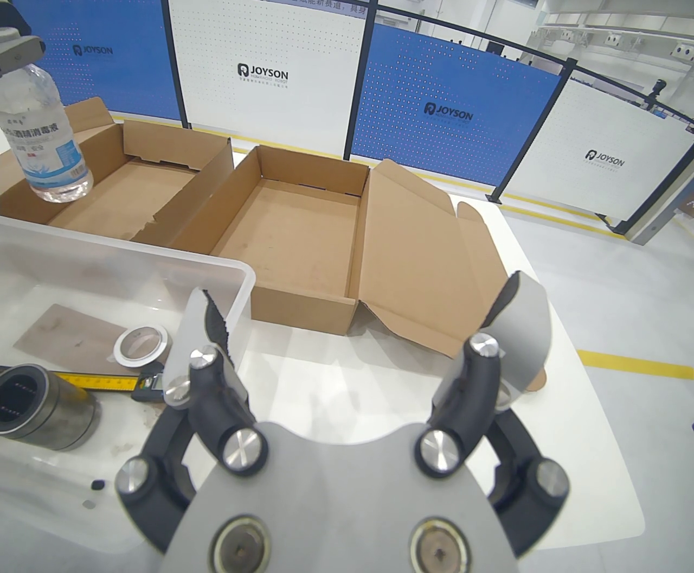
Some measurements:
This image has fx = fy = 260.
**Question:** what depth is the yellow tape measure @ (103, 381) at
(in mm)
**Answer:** around 225 millimetres

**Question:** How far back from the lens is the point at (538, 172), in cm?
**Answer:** around 226.4 centimetres

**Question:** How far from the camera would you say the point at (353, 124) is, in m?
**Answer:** around 2.187 metres

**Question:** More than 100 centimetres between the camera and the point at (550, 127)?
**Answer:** yes

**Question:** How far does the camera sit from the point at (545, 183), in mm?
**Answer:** around 2323 millimetres

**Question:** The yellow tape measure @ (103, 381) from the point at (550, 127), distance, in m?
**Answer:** around 2.872 metres

